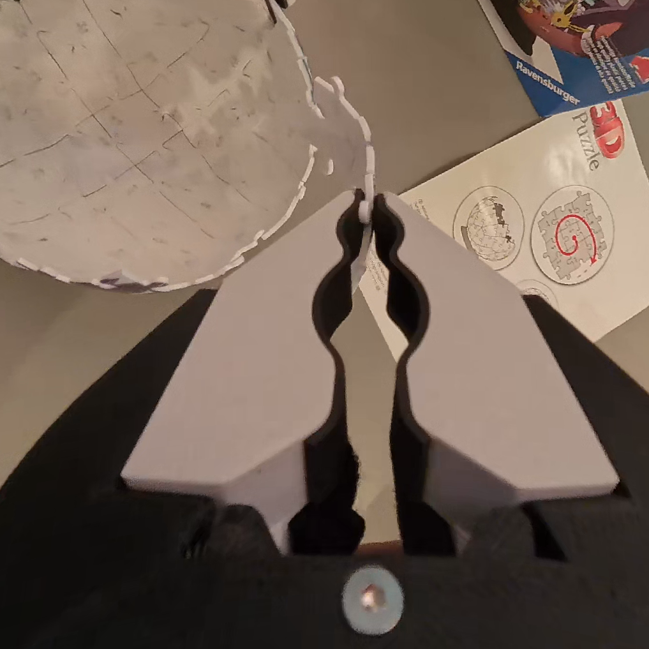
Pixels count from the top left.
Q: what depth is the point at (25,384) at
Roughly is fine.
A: 26cm
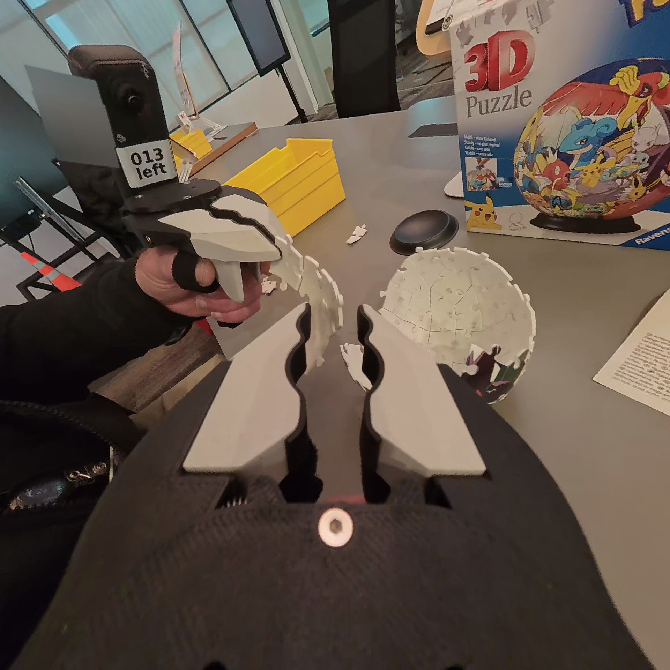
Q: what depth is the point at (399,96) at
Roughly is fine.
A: 326cm
